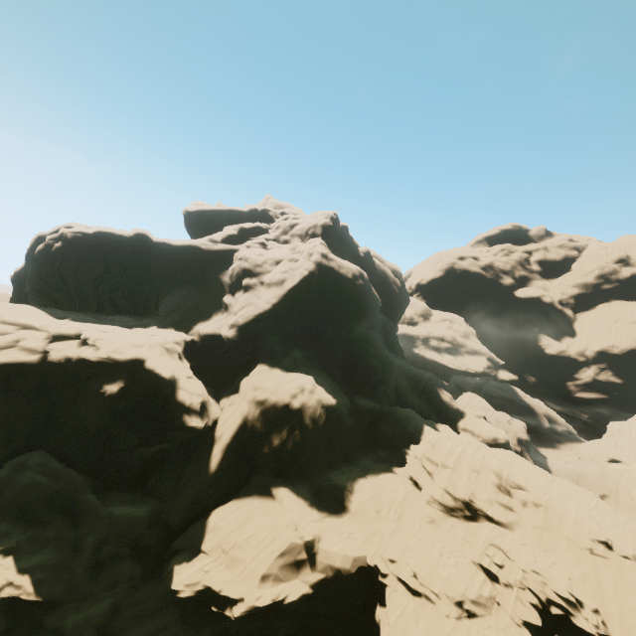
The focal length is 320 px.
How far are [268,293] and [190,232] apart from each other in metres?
35.7

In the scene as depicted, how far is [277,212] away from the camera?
208 feet

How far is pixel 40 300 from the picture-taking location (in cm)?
4394

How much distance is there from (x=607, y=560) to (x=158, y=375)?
31.8m

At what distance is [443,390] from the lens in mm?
51938

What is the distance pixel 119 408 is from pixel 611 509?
45.5m

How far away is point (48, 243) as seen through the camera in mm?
41906

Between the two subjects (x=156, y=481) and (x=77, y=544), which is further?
(x=156, y=481)

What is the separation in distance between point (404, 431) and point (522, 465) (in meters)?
14.2

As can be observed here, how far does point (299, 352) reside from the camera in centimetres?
3719

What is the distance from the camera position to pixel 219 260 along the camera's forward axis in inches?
1854

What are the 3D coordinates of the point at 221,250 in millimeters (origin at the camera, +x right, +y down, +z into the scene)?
(-14368, -9947, 47156)

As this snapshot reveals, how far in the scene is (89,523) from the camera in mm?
21078

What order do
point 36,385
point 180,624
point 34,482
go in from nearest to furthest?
1. point 180,624
2. point 34,482
3. point 36,385

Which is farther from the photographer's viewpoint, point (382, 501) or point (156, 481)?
point (156, 481)

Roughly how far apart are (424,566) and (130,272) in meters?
46.0

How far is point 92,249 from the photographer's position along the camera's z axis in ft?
140

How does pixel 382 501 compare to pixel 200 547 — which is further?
pixel 382 501

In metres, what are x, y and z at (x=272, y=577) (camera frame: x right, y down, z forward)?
(-2.65, 15.23, 18.64)

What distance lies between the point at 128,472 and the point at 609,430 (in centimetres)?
9675

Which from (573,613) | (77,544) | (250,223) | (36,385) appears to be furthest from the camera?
(250,223)

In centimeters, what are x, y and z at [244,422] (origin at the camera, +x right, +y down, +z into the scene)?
(-622, 893, 2708)

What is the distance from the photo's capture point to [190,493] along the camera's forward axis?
23.8 m
